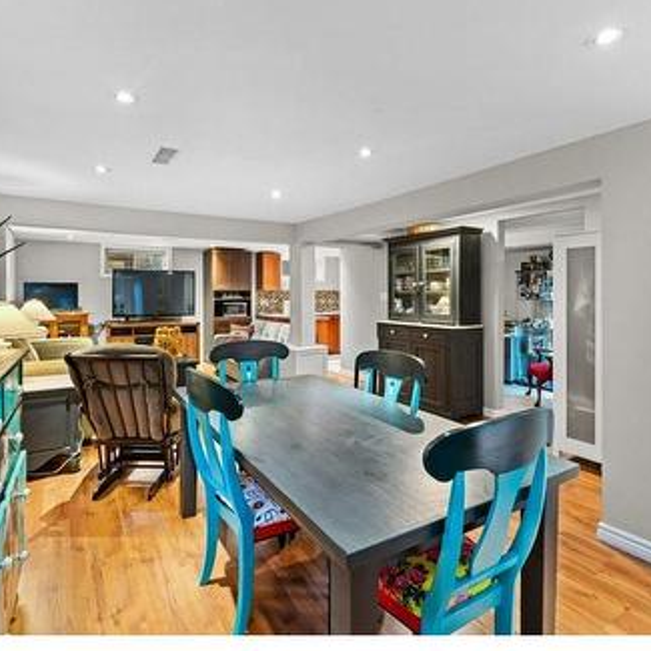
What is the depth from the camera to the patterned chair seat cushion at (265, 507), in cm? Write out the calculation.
Opposite edges: (241, 472), (259, 542)
Actual size parallel to the image plane ≈ 29.0 cm
Size in the image = √((259 - 241)² + (542 - 472)²) = 72 px
Focal length ≈ 420 px
Distance = focal length × actual size / size in the image = 420 × 29.0 / 72 = 169.2 cm
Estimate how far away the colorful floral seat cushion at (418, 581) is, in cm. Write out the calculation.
Opposite edges: (378, 603), (475, 543)
Actual size parallel to the image plane ≈ 34.8 cm
Size in the image = √((475 - 378)² + (603 - 543)²) = 114 px
Distance = focal length × actual size / size in the image = 420 × 34.8 / 114 = 128.2 cm
